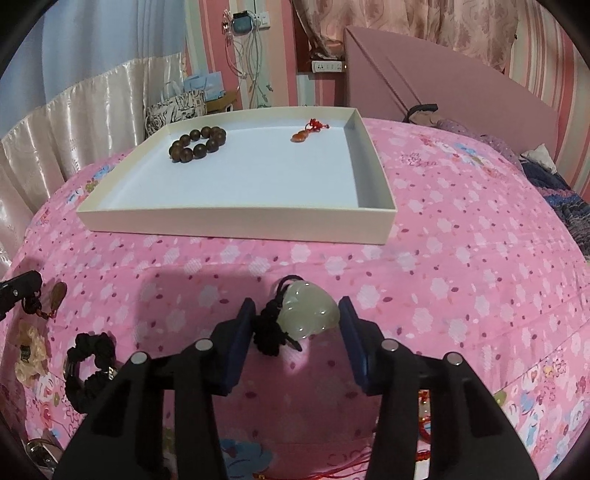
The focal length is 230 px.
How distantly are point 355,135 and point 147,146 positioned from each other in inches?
12.59

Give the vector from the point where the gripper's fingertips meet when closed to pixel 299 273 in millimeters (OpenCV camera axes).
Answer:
(1, -15, 22)

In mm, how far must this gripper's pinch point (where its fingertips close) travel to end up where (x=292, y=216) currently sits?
58

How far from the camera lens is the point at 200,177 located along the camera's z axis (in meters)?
0.240

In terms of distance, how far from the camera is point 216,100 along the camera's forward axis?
30.35 inches

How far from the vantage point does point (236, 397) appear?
0.320 feet

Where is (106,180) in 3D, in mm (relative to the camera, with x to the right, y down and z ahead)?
(-251, -82, 216)

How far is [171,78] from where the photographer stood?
820 millimetres

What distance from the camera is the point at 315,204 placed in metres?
0.197

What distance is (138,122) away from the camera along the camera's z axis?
1.682 feet

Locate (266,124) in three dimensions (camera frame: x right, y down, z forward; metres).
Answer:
(-0.046, -0.185, 0.323)

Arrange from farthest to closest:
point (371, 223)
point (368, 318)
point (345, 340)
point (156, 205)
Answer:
1. point (156, 205)
2. point (371, 223)
3. point (368, 318)
4. point (345, 340)

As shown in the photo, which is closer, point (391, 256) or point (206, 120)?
point (391, 256)

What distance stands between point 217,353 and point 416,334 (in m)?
0.110

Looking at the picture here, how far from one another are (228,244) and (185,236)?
44 millimetres

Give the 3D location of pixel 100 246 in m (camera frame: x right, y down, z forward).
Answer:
(-0.214, 0.004, 0.180)

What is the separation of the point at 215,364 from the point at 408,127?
0.400 m

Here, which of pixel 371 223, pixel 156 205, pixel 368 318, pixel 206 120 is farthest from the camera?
pixel 206 120

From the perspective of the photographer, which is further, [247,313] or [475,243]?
[475,243]

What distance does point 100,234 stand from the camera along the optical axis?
0.634ft

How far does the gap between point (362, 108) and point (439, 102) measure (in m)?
0.440

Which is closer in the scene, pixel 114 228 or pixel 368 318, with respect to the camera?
pixel 368 318

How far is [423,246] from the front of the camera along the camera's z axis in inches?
6.12

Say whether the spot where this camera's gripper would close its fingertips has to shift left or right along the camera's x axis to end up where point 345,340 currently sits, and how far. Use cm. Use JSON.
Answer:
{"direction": "right", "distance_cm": 2.2}

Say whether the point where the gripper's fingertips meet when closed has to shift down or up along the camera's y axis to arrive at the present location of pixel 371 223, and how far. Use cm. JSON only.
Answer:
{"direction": "up", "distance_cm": 4.9}

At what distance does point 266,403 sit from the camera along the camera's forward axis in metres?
0.096

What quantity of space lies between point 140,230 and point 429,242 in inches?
10.04
